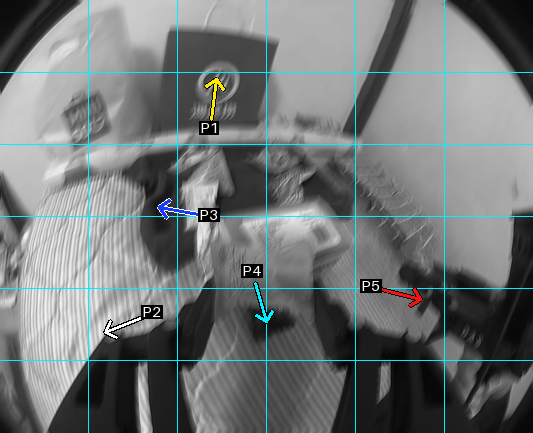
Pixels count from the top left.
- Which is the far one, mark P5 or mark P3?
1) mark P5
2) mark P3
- 2
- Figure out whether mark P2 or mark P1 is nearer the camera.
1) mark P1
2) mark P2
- 2
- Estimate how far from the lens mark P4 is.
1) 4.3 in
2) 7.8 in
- 2
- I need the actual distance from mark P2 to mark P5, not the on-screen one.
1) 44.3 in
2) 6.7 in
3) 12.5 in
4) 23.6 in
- 3
